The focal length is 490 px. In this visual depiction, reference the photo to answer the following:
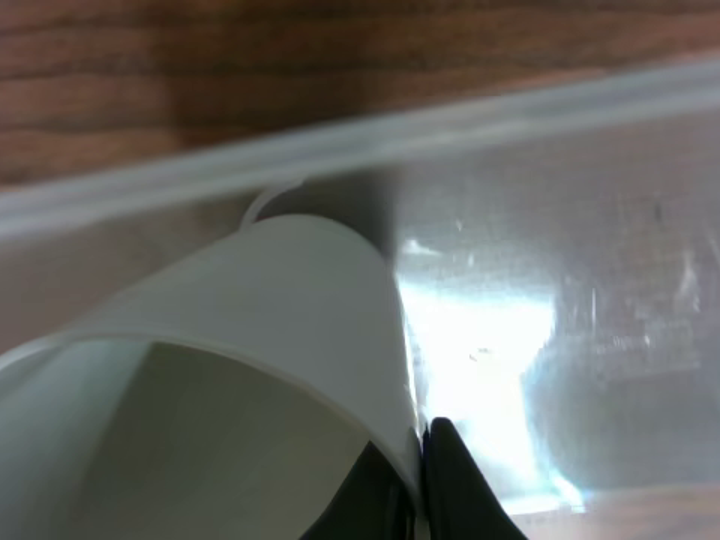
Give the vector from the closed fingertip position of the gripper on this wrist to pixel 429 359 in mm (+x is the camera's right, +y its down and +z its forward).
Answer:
(17, -2, 79)

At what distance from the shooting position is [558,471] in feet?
0.62

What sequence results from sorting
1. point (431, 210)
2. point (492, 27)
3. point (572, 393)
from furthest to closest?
point (572, 393), point (431, 210), point (492, 27)

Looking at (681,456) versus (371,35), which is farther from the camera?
(681,456)

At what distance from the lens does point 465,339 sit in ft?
0.56

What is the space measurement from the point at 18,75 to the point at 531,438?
0.687ft

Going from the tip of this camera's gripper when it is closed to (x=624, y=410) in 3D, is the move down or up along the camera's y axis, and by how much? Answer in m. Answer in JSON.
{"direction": "down", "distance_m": 0.019}

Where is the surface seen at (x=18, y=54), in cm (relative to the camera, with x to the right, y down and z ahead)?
(-9.8, -6.2, 15.0)

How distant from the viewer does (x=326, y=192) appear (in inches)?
6.09

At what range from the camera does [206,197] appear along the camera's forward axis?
16.0 cm

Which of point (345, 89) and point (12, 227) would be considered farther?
point (12, 227)

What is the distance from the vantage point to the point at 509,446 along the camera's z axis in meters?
0.19

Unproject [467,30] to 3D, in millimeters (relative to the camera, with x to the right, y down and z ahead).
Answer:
(30, -66, 133)

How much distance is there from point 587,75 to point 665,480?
0.16 m

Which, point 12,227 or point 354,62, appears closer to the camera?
point 354,62

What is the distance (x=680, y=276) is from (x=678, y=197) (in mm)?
28

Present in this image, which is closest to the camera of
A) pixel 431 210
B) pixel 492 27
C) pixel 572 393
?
pixel 492 27

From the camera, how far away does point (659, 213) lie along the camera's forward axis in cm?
14.6

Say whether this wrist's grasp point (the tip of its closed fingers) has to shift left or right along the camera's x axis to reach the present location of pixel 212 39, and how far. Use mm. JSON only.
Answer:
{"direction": "left", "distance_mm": 50}

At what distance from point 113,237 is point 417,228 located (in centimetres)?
10.1

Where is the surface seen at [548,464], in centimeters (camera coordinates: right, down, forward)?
(7.6, 7.8, 18.9)

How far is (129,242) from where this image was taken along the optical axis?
170 millimetres

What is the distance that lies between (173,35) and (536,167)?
112 millimetres

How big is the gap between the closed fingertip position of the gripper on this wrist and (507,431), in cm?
10.5

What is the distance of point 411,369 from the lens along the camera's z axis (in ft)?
0.58

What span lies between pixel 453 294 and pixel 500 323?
20 mm

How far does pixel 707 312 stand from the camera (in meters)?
0.16
